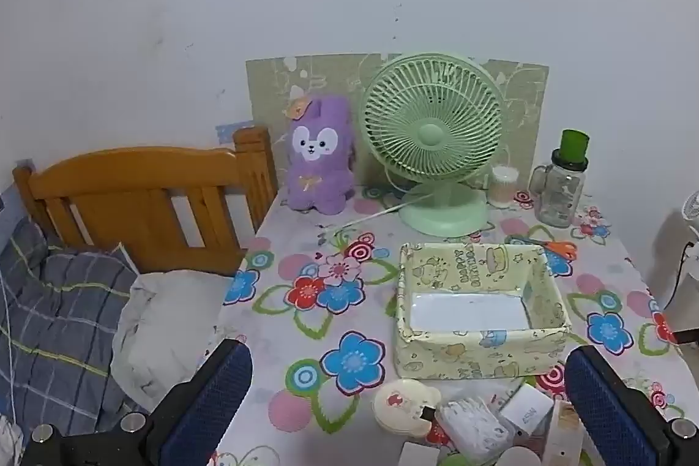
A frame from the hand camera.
(1) Set the gripper width for the green desk fan: how wide is it? No need to be exact.
Solution: about 205mm
(2) Give me the depth of the green desk fan. No need to be exact.
Solution: about 490mm
(3) camera to the yellow patterned box distance pls
No need to be exact.
Solution: about 517mm
